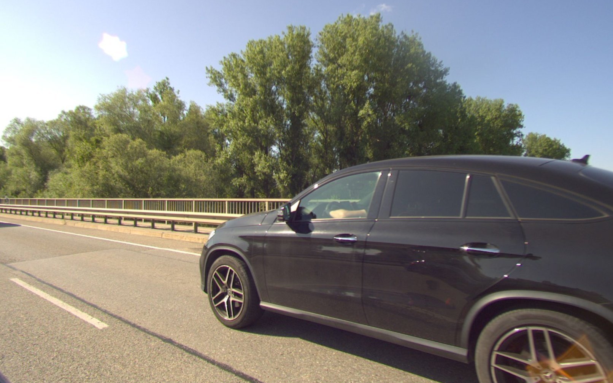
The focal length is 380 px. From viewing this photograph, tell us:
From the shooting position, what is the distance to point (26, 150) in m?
51.1

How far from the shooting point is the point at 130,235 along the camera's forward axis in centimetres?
1313

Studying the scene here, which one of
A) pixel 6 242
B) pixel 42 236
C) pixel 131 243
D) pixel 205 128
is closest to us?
pixel 131 243

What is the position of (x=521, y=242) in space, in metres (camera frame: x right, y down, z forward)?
(1.23, 0.28, 2.22)

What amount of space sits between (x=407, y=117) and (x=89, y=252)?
48215 millimetres

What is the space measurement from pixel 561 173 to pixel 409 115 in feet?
176

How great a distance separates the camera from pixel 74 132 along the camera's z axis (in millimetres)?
53543

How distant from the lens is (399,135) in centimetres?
5557

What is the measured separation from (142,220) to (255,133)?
5182 centimetres

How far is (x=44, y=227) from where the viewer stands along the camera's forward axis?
1896 cm

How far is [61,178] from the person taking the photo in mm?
48866

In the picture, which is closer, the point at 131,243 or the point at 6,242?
the point at 131,243

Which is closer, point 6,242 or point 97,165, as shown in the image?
point 6,242

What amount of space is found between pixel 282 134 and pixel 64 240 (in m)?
46.1

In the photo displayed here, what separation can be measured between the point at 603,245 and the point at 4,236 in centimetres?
1869

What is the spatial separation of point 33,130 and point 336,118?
141 feet

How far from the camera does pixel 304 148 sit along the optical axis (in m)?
69.6

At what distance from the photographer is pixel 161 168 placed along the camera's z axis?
29.1 meters

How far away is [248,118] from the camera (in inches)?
2434

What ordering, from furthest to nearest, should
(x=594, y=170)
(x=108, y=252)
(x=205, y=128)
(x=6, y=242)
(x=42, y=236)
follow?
(x=205, y=128) > (x=42, y=236) > (x=6, y=242) > (x=108, y=252) > (x=594, y=170)

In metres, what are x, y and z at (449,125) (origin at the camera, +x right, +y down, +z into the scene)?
(23.77, -10.76, 64.15)

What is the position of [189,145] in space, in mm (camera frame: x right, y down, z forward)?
(-14215, -5507, 45594)

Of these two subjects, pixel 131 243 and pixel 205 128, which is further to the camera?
pixel 205 128
